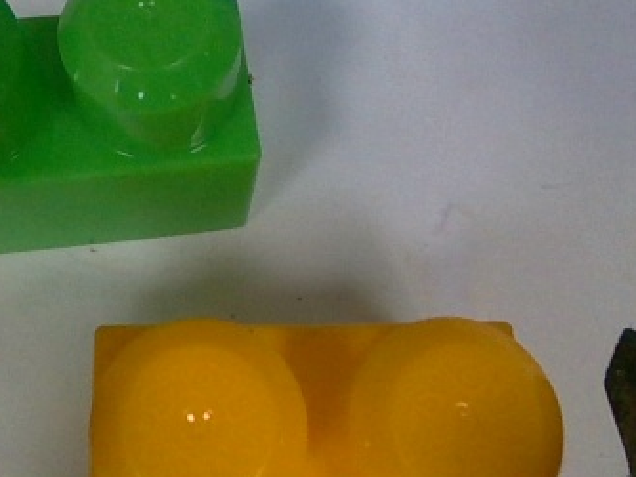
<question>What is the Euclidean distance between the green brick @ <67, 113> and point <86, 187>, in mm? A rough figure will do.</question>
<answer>12 millimeters.</answer>
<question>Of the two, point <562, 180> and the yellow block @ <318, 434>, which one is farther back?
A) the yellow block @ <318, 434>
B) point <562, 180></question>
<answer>B) point <562, 180></answer>
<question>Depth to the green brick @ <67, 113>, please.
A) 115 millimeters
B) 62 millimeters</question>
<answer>A) 115 millimeters</answer>
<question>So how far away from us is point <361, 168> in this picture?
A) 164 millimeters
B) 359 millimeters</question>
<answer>A) 164 millimeters</answer>
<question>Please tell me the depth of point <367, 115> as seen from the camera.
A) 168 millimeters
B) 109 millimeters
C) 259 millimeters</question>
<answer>A) 168 millimeters</answer>
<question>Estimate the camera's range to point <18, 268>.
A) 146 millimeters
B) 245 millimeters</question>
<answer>A) 146 millimeters</answer>
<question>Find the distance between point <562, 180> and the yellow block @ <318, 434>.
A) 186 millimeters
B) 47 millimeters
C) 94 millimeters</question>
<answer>C) 94 millimeters</answer>
